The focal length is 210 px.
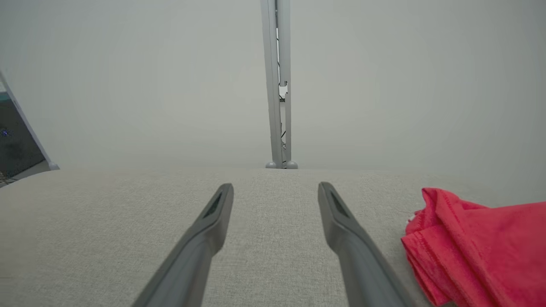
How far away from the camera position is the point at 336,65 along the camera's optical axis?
0.591 meters

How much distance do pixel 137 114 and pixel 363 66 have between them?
753mm

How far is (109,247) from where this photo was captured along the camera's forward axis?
25.9 cm

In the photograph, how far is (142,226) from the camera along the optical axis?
0.953 feet

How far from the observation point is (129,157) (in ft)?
2.713

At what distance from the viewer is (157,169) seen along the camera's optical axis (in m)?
0.480

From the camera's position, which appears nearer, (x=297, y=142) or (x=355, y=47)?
(x=355, y=47)

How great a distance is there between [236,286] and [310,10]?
0.646m

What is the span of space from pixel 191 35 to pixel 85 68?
1.330ft

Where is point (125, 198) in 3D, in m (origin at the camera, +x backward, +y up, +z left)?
(-0.365, -0.050, 0.258)

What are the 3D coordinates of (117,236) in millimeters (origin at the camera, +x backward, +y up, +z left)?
(-277, -89, 208)

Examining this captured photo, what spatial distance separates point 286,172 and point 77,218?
14.24 inches

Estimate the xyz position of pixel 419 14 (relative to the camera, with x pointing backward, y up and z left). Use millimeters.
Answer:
(-504, 387, -367)

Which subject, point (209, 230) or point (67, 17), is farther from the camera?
point (67, 17)

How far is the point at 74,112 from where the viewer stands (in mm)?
766

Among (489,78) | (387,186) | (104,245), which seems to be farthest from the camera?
(489,78)

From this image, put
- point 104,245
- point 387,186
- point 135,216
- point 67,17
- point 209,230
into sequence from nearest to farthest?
1. point 209,230
2. point 104,245
3. point 135,216
4. point 387,186
5. point 67,17

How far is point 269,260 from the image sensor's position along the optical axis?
231mm

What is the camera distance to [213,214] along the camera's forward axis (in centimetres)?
8.7

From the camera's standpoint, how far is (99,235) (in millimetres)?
281

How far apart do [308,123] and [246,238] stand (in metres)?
0.502

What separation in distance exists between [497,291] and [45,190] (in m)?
0.725

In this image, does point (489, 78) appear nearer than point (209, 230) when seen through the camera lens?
No
